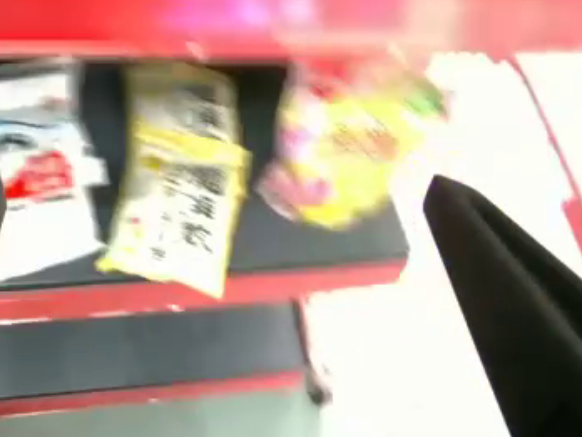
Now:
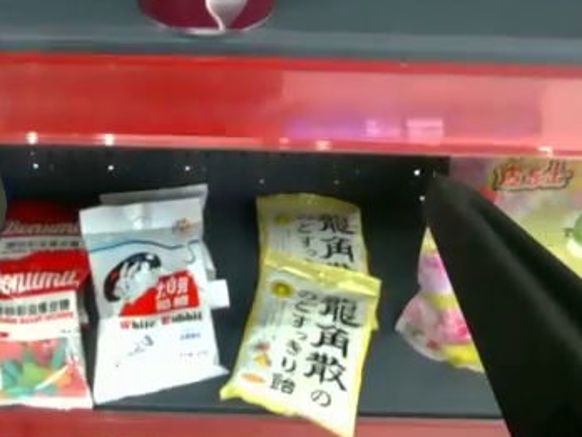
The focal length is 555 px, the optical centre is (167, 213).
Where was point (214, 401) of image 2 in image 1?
[94, 273]
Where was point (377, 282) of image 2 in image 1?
[245, 152]
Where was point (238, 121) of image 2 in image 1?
[100, 22]
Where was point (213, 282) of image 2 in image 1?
[86, 159]
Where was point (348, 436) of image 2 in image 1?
[219, 294]
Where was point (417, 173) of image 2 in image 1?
hidden
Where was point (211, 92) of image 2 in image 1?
out of view
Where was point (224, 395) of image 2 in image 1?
[103, 268]
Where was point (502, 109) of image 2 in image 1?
[352, 9]
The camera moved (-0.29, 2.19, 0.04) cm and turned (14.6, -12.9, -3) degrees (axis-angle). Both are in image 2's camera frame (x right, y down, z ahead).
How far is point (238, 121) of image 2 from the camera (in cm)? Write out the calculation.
In image 1: (100, 22)
Lens distortion: small
Corrected for the turn = (100, 22) rotated by (-14.6, 12.9, 3) degrees = (232, 171)
Disparity in y = 171 - 121 = 50 px
Pixels from centre = 171 - 213 = -42 px
Depth = (focal length * move down - pixels from centre * move ahead) / disparity = (555 * 2.19 - (-42) * 0.04) / 50 = (1215.45 - (-1.68)) / 50 = 1217.13 / 50 = 24.3 cm
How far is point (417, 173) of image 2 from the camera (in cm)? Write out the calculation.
In image 1: hidden, so can't triangulate
Estimated depth ~ 69.6 cm
